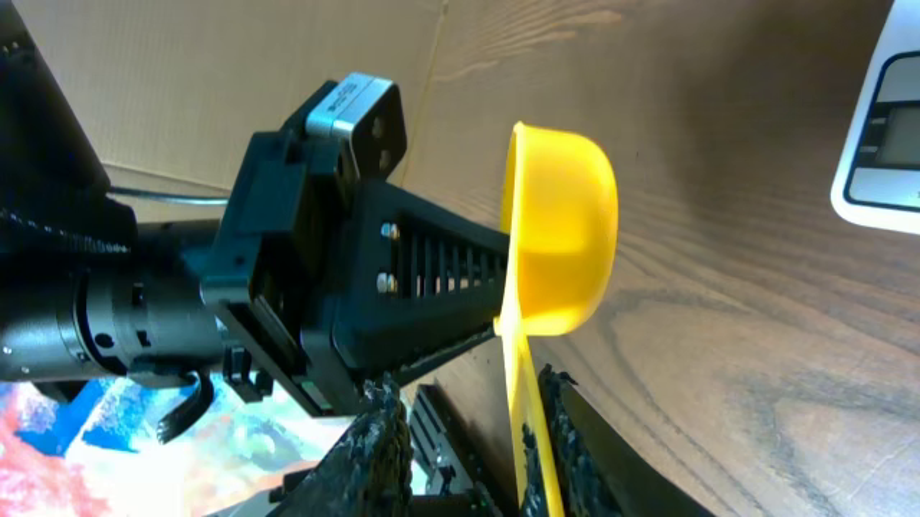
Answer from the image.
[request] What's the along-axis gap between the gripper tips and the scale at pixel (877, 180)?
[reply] 9.8 cm
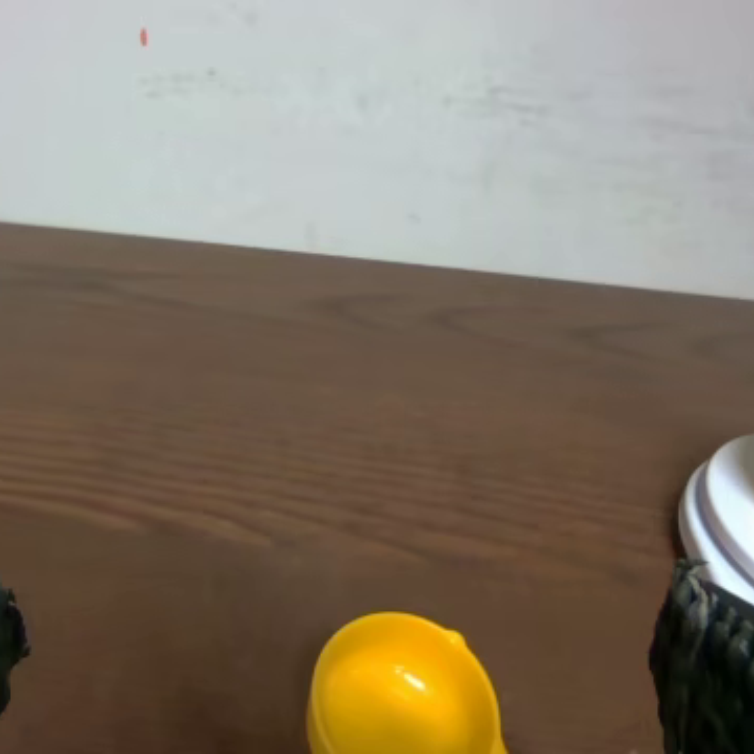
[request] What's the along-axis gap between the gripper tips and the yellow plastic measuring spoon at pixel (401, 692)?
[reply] 10.1 cm
